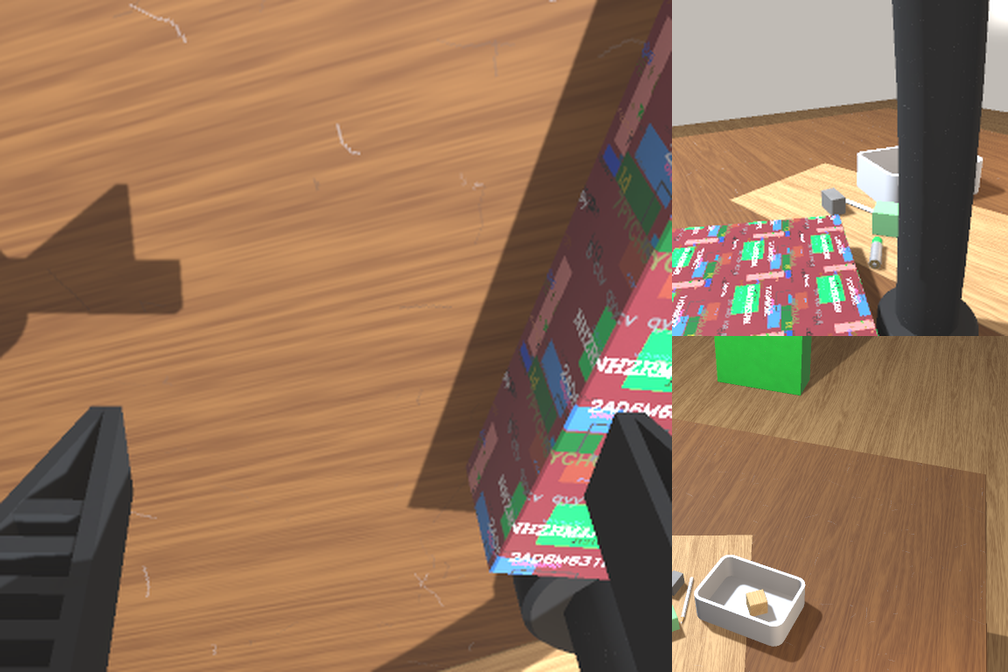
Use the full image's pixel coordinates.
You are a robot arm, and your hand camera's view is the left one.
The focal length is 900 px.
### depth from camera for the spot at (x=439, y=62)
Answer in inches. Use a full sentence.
The spot at (x=439, y=62) is at a depth of 9.3 in.

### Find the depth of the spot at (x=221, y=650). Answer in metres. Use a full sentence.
In this image, the depth of the spot at (x=221, y=650) is roughly 0.427 m.

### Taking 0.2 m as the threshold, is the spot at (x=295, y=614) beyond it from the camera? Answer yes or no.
Yes.

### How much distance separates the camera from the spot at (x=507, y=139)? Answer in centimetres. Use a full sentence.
The z-distance from the camera to the spot at (x=507, y=139) is 25.2 cm.

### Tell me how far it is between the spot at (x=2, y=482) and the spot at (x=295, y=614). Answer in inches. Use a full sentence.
From the spot at (x=2, y=482) to the spot at (x=295, y=614) it is 5.9 in.

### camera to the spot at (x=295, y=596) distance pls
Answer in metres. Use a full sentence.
The z-distance from the camera to the spot at (x=295, y=596) is 0.400 m.

